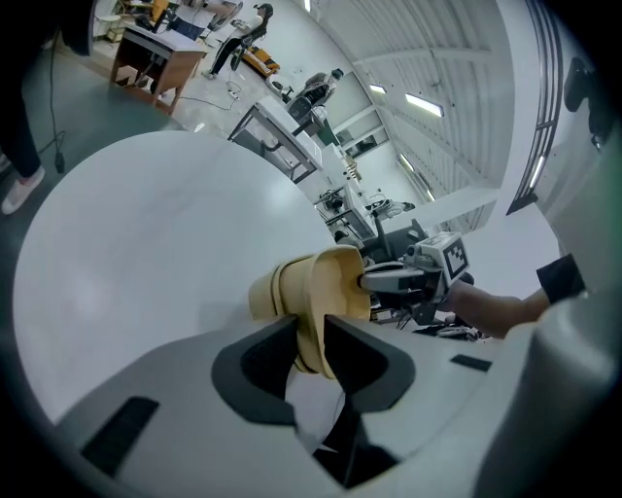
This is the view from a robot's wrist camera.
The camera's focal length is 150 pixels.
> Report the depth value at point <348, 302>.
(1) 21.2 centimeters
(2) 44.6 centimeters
1
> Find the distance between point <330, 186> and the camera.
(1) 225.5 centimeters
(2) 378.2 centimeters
2
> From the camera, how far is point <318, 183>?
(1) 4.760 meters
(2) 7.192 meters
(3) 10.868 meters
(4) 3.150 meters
4
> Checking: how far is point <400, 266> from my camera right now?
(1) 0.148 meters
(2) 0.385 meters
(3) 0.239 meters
3
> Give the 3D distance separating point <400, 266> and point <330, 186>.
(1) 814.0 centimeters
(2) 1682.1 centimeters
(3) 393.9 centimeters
3
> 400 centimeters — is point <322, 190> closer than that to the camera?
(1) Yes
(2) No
1
